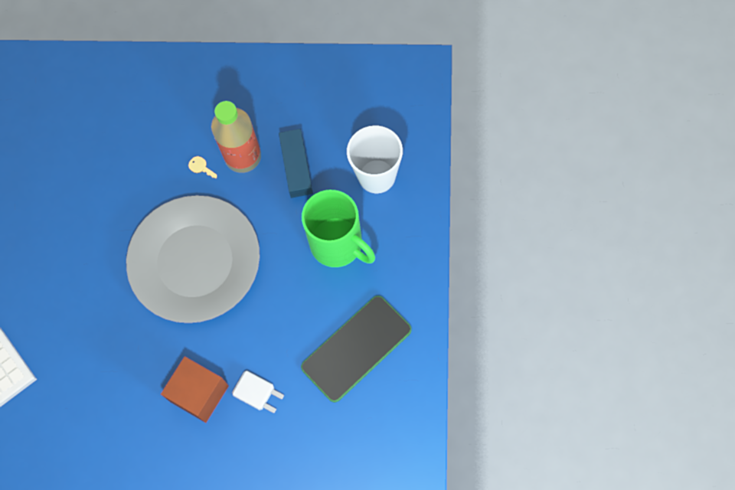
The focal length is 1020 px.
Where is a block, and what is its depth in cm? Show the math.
Location: (295, 163)
Edges: (289, 131), (301, 195)
Apparent size = √((301 − 289)² + (195 − 131)²) = 65 px
Actual size ≈ 10.3 cm
Distance from the camera = focal length × actual size / apparent size = 1020 × 10.3 / 65 = 161.6 cm
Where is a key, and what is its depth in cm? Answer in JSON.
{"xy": [200, 166], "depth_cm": 155.7}
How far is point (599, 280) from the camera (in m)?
2.22
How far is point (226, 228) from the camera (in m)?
1.51
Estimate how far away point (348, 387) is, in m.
1.43
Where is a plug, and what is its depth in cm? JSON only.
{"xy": [255, 391], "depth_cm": 142.4}
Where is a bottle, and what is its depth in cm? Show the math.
Location: (236, 138)
Edges: (217, 143), (253, 129)
Apparent size = √((253 − 217)² + (143 − 129)²) = 39 px
Actual size ≈ 5.5 cm
Distance from the camera = focal length × actual size / apparent size = 1020 × 5.5 / 39 = 143.8 cm
